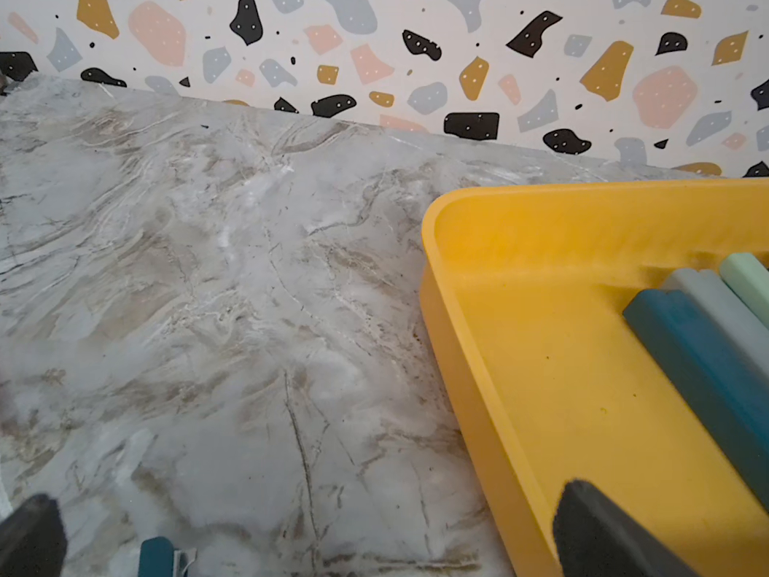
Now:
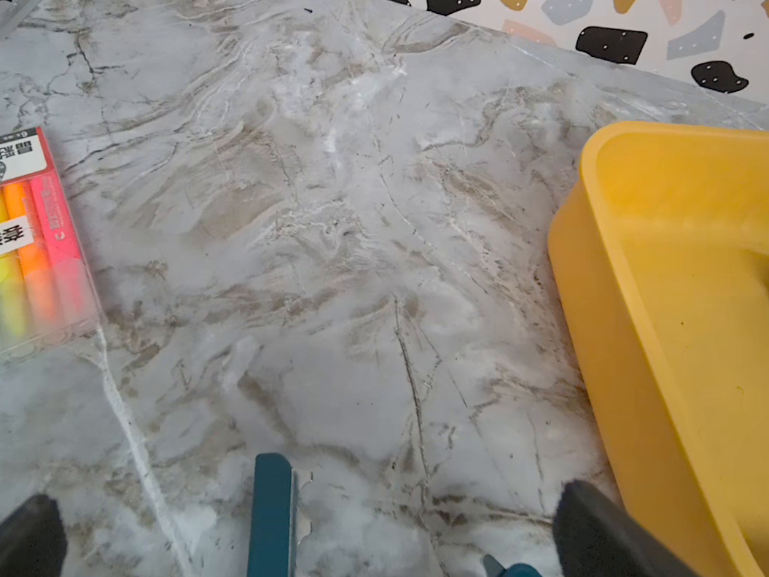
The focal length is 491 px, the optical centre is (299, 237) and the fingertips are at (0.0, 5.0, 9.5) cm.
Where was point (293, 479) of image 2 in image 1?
[177, 560]
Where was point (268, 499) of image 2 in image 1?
out of view
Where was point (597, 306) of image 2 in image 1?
[451, 353]
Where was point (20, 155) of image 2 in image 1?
out of view
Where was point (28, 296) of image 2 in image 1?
out of view
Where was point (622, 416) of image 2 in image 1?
[483, 454]
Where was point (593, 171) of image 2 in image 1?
[432, 235]
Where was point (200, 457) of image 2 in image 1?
[91, 556]
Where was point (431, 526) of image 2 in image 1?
out of view
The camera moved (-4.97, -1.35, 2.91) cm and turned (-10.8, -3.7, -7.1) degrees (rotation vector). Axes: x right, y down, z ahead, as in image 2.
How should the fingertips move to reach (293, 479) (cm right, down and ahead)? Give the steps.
Match in image 1: (177, 560)
Lens distortion: small
Without the rotation = (177, 560) rotated by (10.8, 3.7, 7.1) degrees = (190, 424)
Shift in x = 190 - 293 = -103 px
Pixels from centre = 190 - 299 = -109 px
Depth = (focal length · move right - pixels from centre · move ahead) / shift = (491 · (-4.97) - (-109) · 2.91) / (-103) = (-2440.27 - (-317.19)) / (-103) = -2123.08 / (-103) = 20.6 cm
Right of the camera ≈ -0.2 cm
Down from the camera ≈ 9.5 cm
Offset = (right, down, depth) - fingertips = (-0.2, 9.5, 20.6) - (0.0, 5.0, 9.5) = (-0.2, 4.5, 11.1) cm
Is that point where the fingertips would close? no
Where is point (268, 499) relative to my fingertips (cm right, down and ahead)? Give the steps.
Match in image 1: out of view, so can't triangulate
Depth by eye ≈ 20.3 cm
Right of the camera ≈ -1.3 cm
Down from the camera ≈ 10.1 cm
Offset = (right, down, depth) - fingertips = (-1.3, 10.1, 20.3) - (0.0, 5.0, 9.5) = (-1.3, 5.1, 10.8) cm
Is that point where the fingertips would close? no
